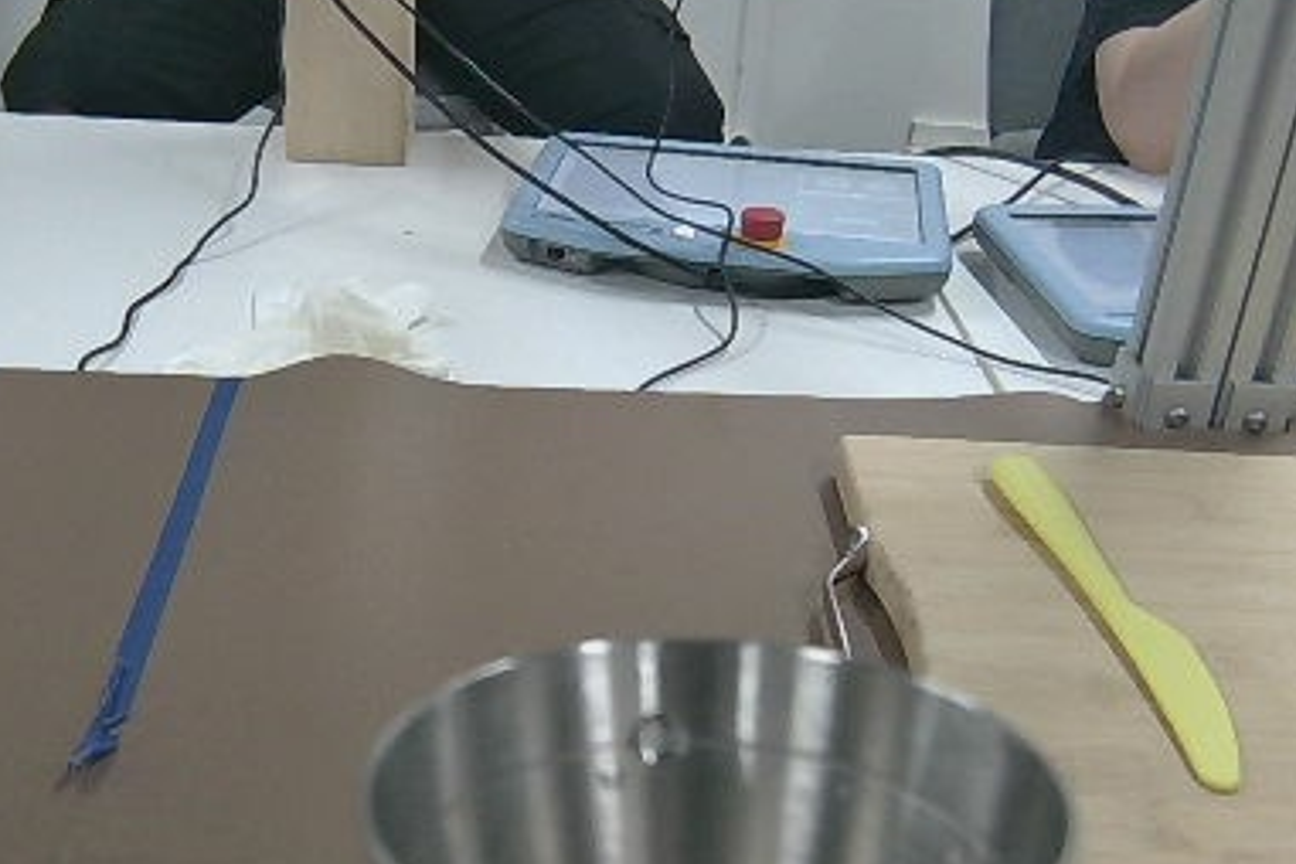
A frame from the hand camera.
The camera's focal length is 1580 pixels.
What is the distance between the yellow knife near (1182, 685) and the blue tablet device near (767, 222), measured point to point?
around 59.5 centimeters
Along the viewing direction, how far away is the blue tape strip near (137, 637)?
around 48.3 centimeters
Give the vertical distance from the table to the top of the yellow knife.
around 2.5 centimeters
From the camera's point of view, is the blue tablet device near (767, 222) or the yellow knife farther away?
the blue tablet device
